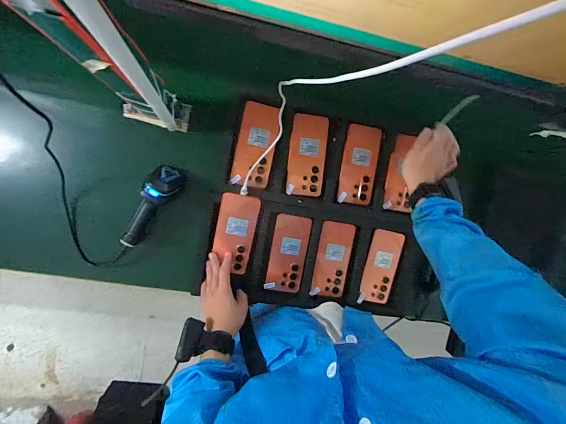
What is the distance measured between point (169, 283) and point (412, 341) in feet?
2.101

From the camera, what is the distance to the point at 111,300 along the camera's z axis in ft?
5.048

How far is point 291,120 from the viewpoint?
68.4 cm

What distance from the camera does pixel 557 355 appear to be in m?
0.288

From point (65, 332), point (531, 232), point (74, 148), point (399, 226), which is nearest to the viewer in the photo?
point (74, 148)

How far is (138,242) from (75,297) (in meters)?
1.131

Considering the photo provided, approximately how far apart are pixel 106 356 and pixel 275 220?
51.87 inches

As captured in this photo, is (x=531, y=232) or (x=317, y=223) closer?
(x=317, y=223)

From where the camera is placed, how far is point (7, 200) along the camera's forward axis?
2.249ft

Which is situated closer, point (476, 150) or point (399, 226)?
point (399, 226)

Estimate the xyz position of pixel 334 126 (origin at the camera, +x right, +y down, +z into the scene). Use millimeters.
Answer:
(112, -187, 704)

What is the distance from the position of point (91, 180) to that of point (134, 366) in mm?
1082

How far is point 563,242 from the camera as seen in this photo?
827 millimetres

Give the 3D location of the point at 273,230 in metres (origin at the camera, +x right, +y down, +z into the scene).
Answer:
(-0.021, 0.040, 0.700)

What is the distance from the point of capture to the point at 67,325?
1473 millimetres

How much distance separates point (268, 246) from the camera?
70.2cm

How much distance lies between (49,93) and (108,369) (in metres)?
1.343

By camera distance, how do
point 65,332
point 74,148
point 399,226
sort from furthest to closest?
point 65,332 → point 399,226 → point 74,148

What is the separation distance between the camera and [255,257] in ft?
2.298

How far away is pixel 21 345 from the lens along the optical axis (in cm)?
142.0

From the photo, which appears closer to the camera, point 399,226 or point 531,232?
point 399,226

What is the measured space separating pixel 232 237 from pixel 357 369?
38.7cm

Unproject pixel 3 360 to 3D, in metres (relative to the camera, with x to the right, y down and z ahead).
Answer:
(-1.229, 0.652, 1.419)
